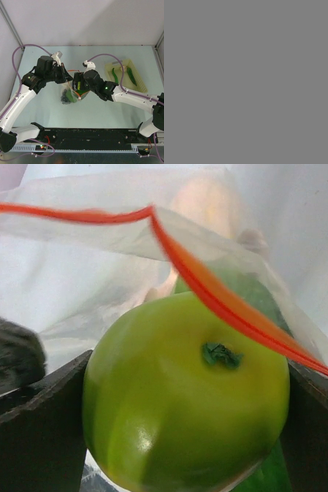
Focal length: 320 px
> Distance of the green apple seen at (183, 394) from the gripper fingertips? A rough figure will do.
6 cm
